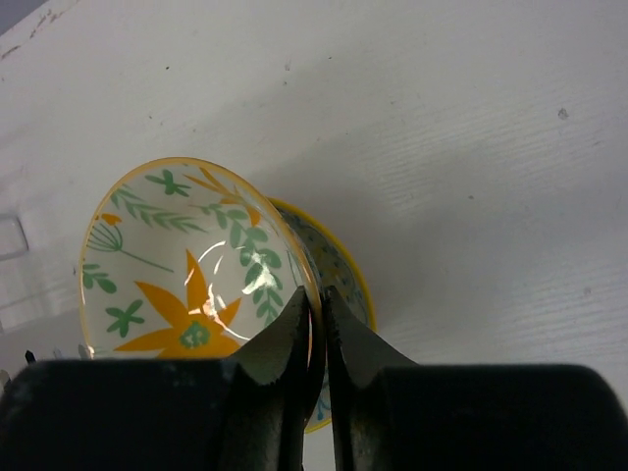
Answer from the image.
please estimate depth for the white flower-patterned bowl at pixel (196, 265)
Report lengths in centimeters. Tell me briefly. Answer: I'd say 19.4 cm.
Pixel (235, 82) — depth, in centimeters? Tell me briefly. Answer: 22.5 cm from the camera.
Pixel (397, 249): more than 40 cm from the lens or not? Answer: No
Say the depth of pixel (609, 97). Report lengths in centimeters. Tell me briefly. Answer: Approximately 17.0 cm.
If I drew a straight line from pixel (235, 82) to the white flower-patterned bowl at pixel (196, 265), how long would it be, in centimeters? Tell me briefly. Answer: Best guess: 11.0 cm.
